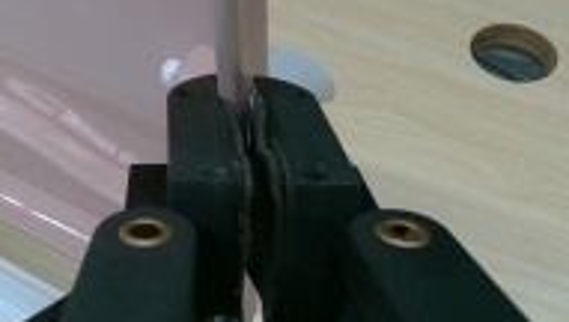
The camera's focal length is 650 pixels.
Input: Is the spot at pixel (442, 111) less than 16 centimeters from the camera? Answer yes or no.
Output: no
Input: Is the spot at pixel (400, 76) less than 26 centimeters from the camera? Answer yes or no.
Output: no
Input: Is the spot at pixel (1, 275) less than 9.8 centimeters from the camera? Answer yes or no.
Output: no
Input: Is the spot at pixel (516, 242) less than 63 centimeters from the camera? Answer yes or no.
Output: yes
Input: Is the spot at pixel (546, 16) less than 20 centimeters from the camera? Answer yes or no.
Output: no
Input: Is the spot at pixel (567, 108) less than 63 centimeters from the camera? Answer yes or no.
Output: yes
